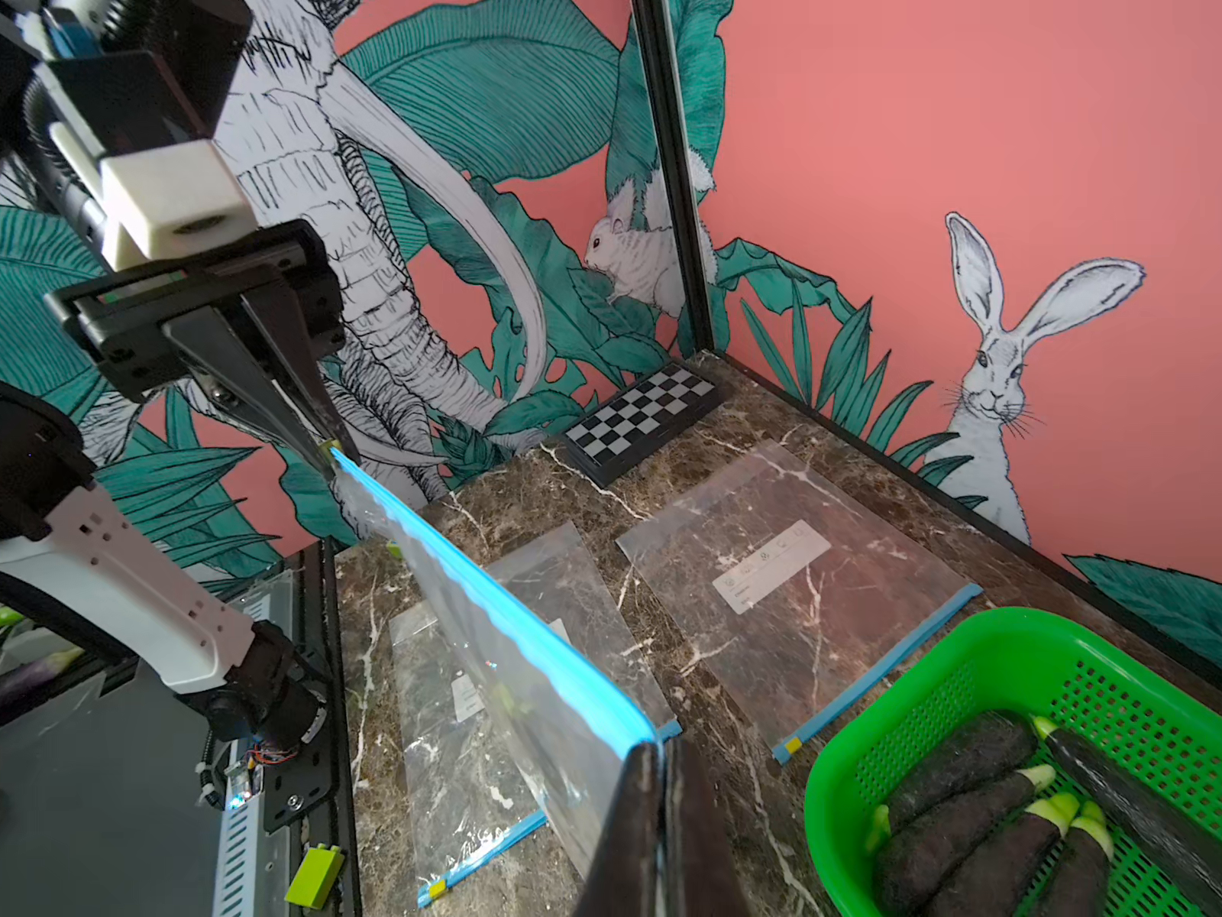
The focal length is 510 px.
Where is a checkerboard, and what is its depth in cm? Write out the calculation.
Location: (649, 412)
Edge pixels: (576, 465), (699, 376)
Size in the image = sqrt((699 - 576)**2 + (465 - 376)**2) = 152 px
Physical size ~ 24.0 cm
Distance = focal length * physical size / size in the image = 510 * 24.0 / 152 = 80.5 cm
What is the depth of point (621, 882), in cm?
6.3
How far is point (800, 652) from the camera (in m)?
0.526
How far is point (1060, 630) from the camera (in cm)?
39.1
